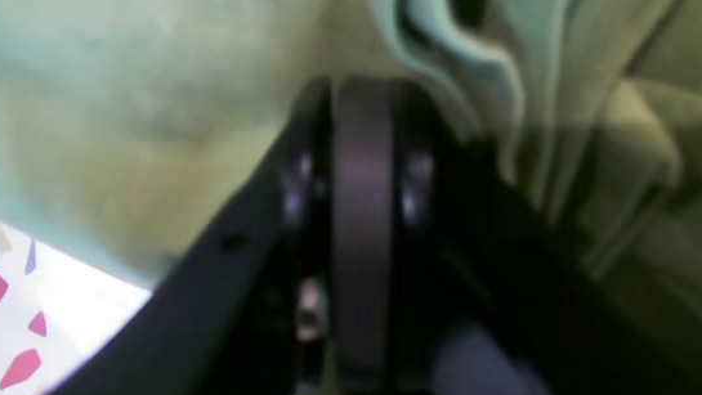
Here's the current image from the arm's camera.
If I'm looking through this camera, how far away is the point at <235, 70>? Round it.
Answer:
13 cm
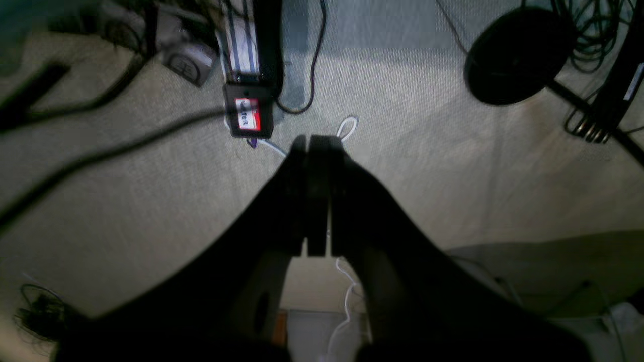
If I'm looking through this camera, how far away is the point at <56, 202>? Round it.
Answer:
56 cm
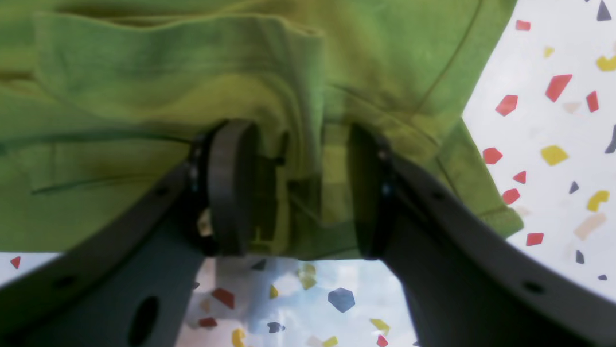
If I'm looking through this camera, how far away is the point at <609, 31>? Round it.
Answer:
15 cm
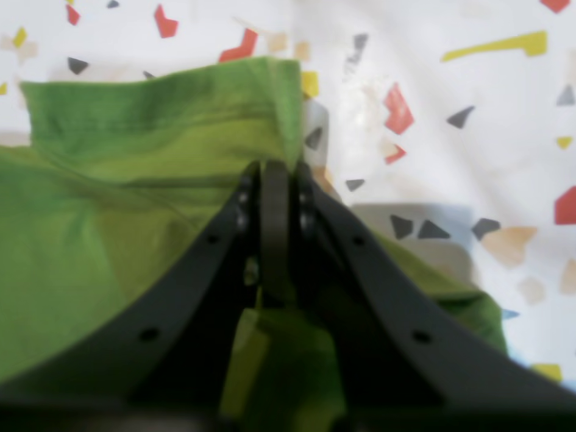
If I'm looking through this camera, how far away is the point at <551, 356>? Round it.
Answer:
11 cm
